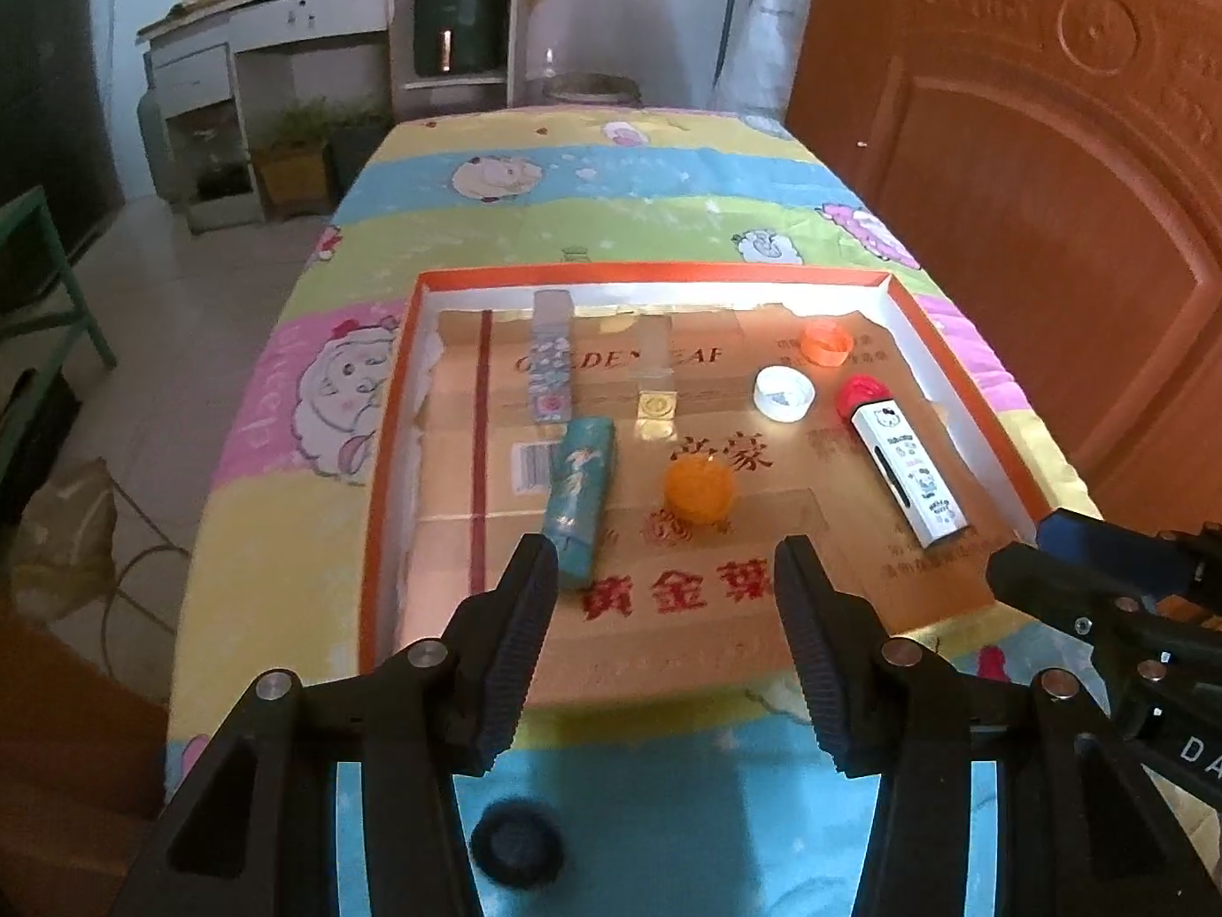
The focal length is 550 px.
<question>Would it be wrong to say the red cap @ 861,390 is in the left half of the picture?</question>
<answer>yes</answer>
<question>For a person standing where the camera is and facing the same way, which hand, right or left, is farther from the orange-rimmed tray @ 386,438?</question>
<answer>right</answer>
<question>For the white cap @ 785,392 and the black cap @ 515,843 to be equally far from the camera by moving only the white cap @ 785,392, should the white cap @ 785,392 go away from the camera or toward the camera?</question>
<answer>toward the camera</answer>
<question>Tapping the white cartoon-cat box @ 908,477 on its right edge sends it which way, away from the centre or toward the centre of the image?</question>
<answer>toward the centre</answer>
